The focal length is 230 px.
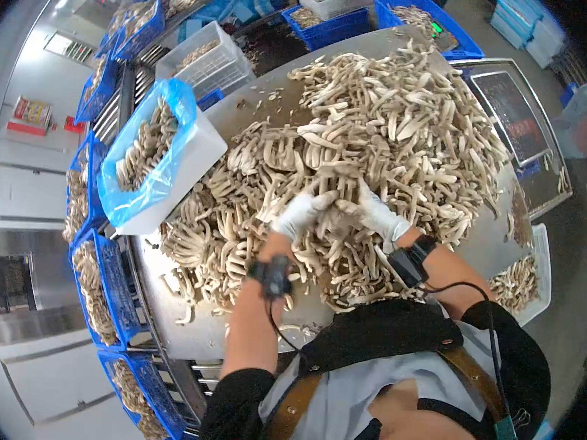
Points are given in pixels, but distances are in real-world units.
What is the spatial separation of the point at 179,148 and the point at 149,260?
59.1 centimetres

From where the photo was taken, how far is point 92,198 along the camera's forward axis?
74.5cm

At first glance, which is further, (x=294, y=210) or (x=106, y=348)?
(x=106, y=348)

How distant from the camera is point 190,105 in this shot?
0.449 meters

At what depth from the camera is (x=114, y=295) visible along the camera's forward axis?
2.346ft

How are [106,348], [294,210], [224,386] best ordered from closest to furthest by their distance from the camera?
1. [224,386]
2. [294,210]
3. [106,348]

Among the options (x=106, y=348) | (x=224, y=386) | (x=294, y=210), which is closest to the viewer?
(x=224, y=386)

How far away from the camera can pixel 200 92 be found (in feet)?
4.654

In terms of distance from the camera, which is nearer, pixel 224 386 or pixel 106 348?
pixel 224 386

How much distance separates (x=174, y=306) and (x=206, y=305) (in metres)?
0.156

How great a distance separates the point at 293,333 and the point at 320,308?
0.352 feet

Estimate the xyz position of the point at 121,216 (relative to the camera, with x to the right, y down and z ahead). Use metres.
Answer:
(-0.473, -0.013, 0.491)

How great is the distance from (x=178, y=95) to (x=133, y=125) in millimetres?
233

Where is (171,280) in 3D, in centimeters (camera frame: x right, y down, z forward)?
(-43.5, 21.5, 69.9)

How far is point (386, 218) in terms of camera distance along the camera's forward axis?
395mm

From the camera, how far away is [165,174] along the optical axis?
1.488ft

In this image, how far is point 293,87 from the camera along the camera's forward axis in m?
0.648

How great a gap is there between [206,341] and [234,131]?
2.531ft

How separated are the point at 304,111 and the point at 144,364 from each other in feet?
3.994

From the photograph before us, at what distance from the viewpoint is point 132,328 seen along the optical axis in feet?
2.467

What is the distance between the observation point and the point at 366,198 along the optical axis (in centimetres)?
42.0

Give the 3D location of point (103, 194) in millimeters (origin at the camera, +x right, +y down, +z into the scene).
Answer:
(-597, -88, 522)
